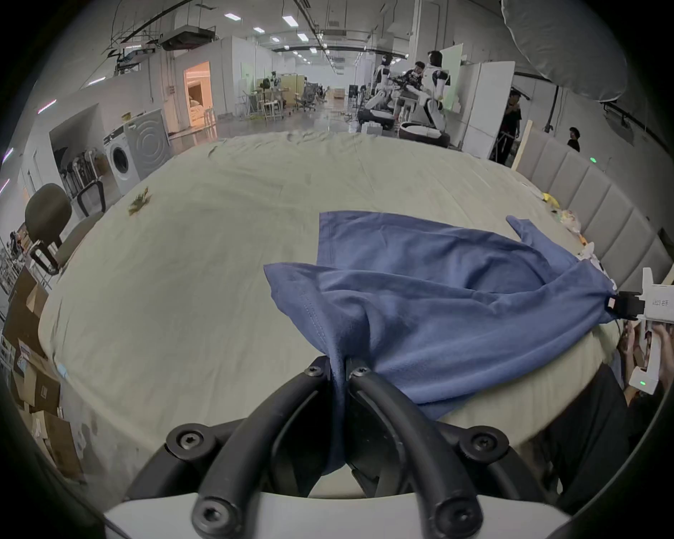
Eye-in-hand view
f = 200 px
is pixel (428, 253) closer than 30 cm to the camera yes
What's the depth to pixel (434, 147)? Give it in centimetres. 84.8 cm
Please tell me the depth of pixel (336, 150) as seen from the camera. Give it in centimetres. 61.0 cm
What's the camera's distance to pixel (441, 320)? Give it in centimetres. 17.6 cm
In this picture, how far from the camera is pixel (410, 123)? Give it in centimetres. 237.9 cm
